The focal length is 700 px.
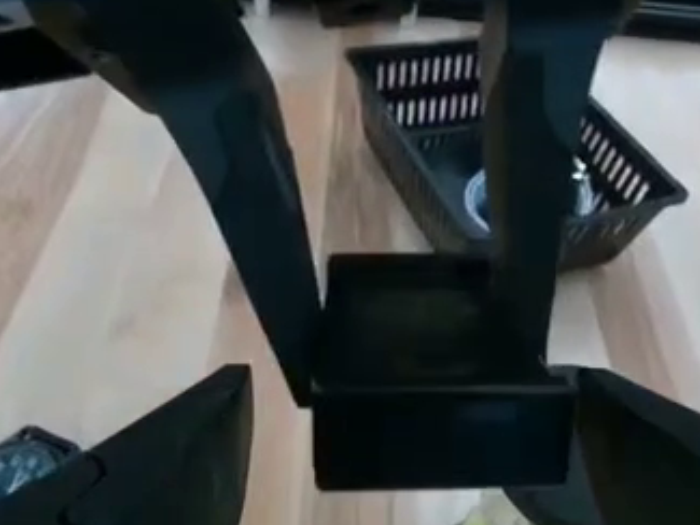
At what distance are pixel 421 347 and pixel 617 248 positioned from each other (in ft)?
0.82

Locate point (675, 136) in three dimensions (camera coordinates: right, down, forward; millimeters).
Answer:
(206, -80, 446)

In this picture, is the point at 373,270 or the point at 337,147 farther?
the point at 337,147

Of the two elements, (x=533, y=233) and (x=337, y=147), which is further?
(x=337, y=147)

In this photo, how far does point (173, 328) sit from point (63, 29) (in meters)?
0.20

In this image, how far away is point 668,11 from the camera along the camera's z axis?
535 mm

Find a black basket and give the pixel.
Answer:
(449, 162)

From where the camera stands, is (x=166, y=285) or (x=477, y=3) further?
(x=477, y=3)

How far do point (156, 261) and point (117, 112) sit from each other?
127 mm

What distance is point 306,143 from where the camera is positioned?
1.337 ft

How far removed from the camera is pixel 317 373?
111mm

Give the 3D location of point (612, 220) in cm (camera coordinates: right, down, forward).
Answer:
(11.5, -1.8, 30.9)

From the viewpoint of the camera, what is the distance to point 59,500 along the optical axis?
2.55 inches

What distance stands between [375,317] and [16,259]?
254 millimetres

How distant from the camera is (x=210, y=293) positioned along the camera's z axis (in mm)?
320

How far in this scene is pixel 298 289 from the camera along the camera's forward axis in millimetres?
116

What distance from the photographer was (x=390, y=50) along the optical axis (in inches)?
15.08

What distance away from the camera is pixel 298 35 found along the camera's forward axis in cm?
49.6
